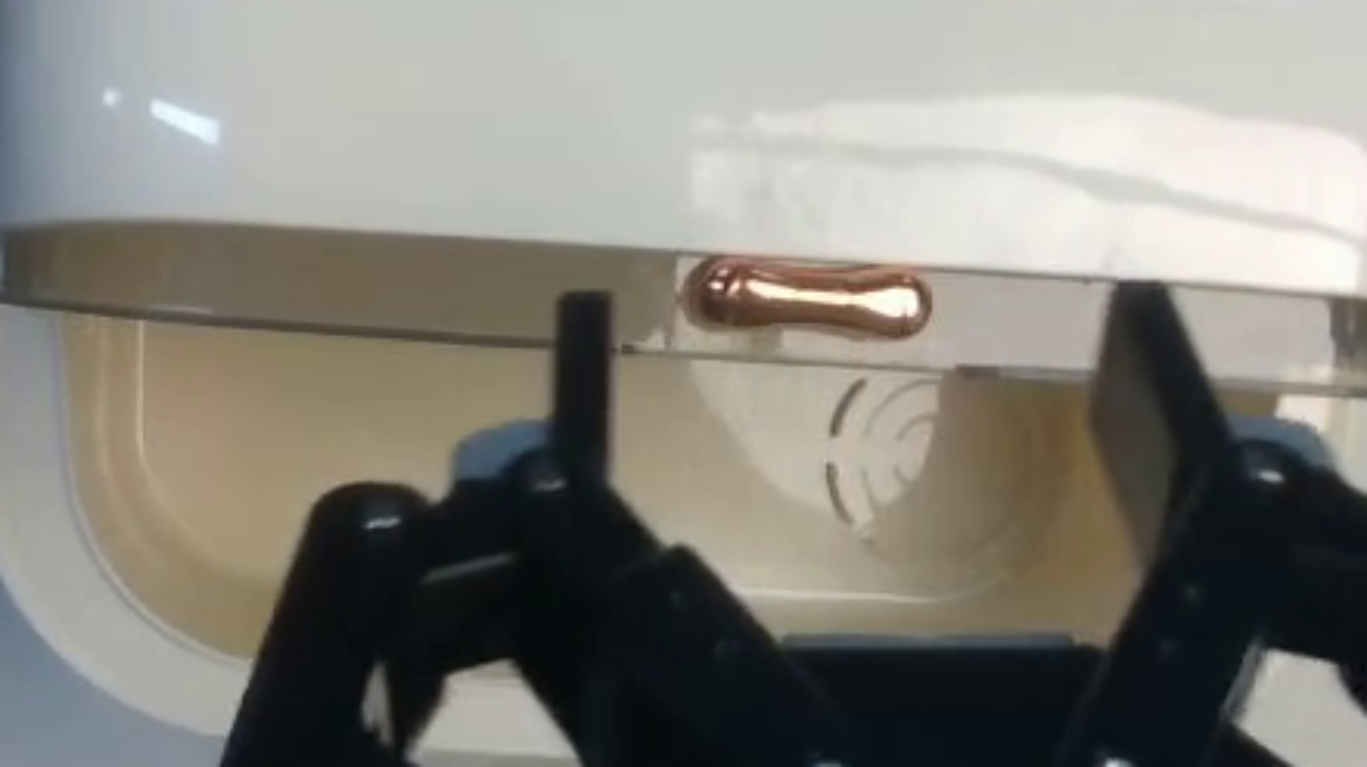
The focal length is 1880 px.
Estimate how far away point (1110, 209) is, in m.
0.347
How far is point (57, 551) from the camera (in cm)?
47.1
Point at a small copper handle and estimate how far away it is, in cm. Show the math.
Pixel: (734, 290)
Edge pixels: (684, 293), (929, 304)
Apparent size = √((929 - 684)² + (304 - 293)²) = 245 px
Real size ≈ 4.8 cm
Distance from the camera = focal length × real size / apparent size = 1880 × 4.8 / 245 = 36.8 cm
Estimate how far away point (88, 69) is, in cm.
34.0
